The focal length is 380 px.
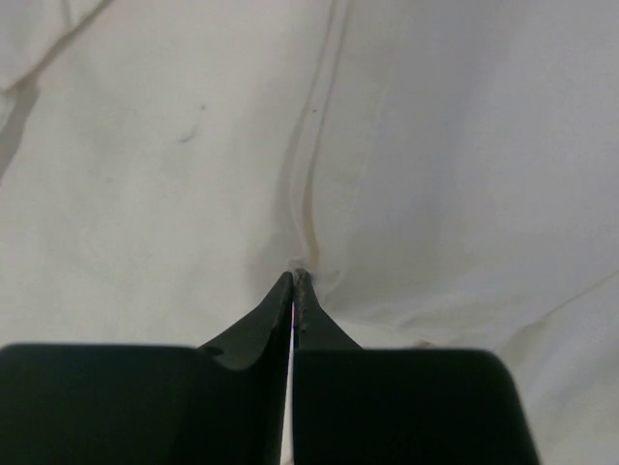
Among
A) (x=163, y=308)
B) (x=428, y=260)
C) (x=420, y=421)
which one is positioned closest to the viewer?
(x=420, y=421)

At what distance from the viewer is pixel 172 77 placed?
0.140 metres

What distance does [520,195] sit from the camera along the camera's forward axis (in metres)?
0.144

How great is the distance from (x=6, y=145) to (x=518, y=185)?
0.206 m

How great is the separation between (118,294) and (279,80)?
123 millimetres

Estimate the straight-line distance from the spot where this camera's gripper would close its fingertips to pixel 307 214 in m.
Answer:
0.027

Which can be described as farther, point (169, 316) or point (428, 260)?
point (169, 316)

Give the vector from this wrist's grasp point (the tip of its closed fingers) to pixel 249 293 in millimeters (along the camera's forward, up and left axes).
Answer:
(23, -9, 21)

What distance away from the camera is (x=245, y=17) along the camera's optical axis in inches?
5.14

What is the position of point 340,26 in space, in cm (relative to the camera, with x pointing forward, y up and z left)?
(12.9, 7.2, -1.1)

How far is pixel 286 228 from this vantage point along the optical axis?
15.9 centimetres

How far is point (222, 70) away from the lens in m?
0.137

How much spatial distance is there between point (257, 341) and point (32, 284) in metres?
0.158

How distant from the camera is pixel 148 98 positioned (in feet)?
0.471

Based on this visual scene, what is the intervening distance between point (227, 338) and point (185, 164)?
9.1 centimetres

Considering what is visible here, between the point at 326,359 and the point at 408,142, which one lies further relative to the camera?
the point at 408,142

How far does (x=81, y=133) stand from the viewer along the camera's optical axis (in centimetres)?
15.1

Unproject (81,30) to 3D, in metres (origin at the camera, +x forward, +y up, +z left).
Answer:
(0.137, 0.075, 0.083)

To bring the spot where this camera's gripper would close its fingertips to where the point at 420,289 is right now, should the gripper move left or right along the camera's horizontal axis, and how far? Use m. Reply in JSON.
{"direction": "right", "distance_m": 0.053}

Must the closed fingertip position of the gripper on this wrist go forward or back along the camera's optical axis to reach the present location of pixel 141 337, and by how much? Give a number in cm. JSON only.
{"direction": "forward", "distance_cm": 3.9}

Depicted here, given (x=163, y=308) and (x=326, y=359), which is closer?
(x=326, y=359)

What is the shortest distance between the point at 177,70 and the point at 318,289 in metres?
0.102

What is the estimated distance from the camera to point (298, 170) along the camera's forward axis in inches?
5.88

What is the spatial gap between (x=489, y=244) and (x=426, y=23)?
0.086 m

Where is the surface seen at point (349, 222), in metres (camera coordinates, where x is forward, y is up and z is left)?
(0.155, 0.006, -0.016)

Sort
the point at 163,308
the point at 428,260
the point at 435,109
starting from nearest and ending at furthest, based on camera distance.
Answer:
1. the point at 435,109
2. the point at 428,260
3. the point at 163,308

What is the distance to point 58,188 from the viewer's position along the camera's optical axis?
6.35 inches
